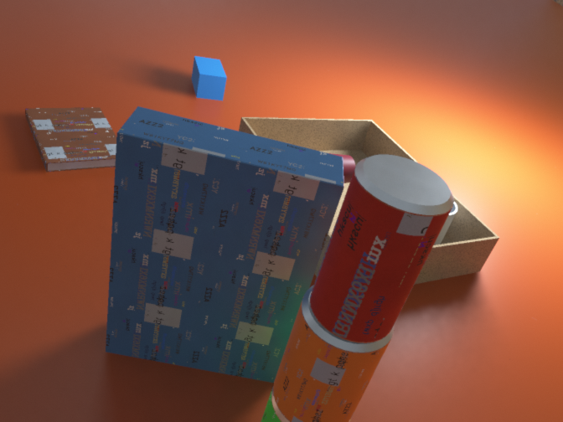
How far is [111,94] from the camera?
107.6 centimetres

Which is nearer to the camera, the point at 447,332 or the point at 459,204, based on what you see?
the point at 447,332

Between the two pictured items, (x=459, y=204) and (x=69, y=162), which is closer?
(x=69, y=162)

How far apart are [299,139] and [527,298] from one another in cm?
51.5

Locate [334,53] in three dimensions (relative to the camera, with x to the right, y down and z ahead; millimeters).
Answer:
(175, -517, 1678)

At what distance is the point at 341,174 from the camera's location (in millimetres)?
451

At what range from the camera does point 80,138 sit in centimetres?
88.4

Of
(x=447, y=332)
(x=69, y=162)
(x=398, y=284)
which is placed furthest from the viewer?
(x=69, y=162)

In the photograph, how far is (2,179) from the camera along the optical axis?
0.779m

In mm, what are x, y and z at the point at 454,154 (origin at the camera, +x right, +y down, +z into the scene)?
(424, -139, 1234)

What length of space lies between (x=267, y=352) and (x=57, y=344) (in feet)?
0.741

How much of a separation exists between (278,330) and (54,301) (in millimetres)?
272

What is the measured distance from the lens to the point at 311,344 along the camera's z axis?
376 millimetres

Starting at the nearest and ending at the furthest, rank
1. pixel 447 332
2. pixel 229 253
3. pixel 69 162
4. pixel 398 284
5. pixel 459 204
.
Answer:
pixel 398 284 → pixel 229 253 → pixel 447 332 → pixel 69 162 → pixel 459 204

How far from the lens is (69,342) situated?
57.7 cm

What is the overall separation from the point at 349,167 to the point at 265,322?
1.524ft

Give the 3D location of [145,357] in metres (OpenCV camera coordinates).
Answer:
(-0.149, 0.161, 0.577)

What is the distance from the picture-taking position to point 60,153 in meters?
0.836

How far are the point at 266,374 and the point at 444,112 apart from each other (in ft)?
3.653

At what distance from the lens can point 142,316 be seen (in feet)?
1.776

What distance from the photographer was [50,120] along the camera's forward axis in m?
0.909

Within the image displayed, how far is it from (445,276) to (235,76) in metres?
0.767
